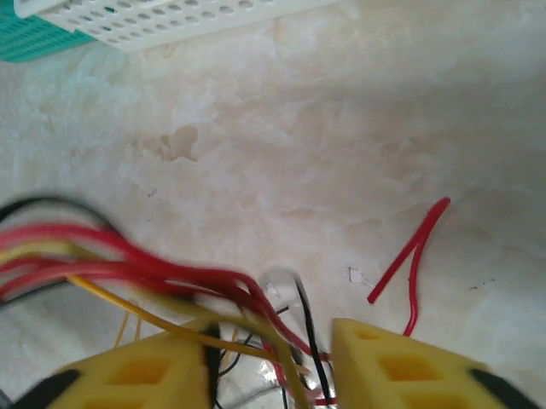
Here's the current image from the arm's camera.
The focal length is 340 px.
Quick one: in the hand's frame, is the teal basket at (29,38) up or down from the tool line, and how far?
Up by 3.2 in.
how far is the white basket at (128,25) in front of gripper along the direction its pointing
7.9 in.
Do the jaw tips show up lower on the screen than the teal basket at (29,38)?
Yes.
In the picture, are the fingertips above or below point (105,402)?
Above.
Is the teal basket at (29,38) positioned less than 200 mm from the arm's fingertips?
No.
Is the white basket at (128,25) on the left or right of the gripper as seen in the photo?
Left.
